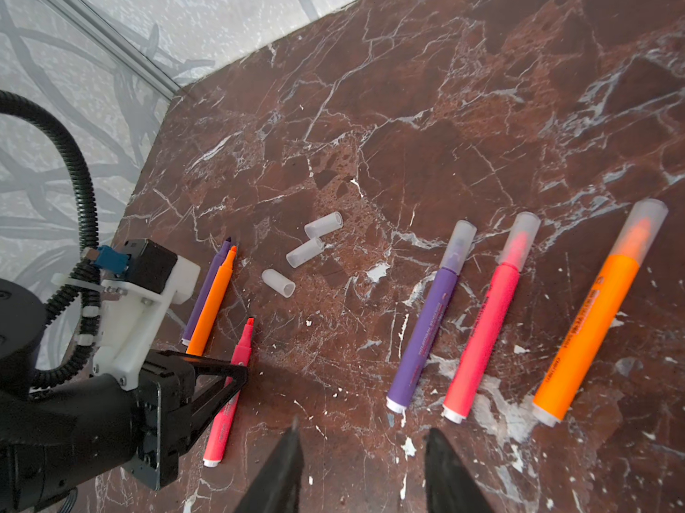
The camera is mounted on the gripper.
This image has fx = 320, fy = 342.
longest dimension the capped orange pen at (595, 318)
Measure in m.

0.135m

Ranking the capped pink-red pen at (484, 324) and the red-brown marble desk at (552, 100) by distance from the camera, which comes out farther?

the red-brown marble desk

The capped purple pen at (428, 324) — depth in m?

0.223m

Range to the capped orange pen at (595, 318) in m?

0.175m

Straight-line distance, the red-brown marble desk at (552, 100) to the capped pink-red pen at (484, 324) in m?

0.175m

